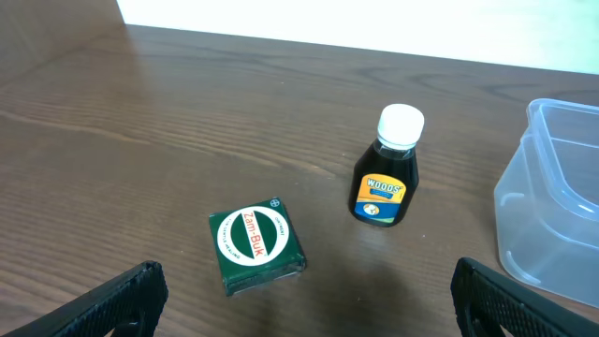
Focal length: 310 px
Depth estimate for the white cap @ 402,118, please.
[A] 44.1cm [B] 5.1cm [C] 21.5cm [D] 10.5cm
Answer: C
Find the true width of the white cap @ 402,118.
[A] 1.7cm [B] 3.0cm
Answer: B
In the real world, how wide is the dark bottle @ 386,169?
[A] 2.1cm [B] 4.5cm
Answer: B
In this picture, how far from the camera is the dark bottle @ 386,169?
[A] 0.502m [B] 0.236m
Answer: B
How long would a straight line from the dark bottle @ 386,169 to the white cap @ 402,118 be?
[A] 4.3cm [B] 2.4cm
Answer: A
